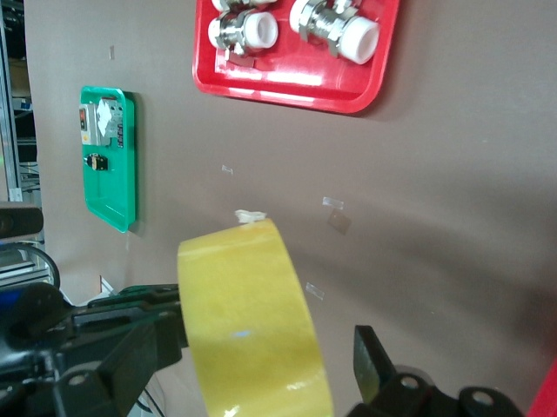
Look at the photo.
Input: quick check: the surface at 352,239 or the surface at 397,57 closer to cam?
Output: the surface at 397,57
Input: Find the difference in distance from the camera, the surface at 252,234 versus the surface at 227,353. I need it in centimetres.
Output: 3.9 centimetres
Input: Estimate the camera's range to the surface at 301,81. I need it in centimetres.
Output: 43.7 centimetres
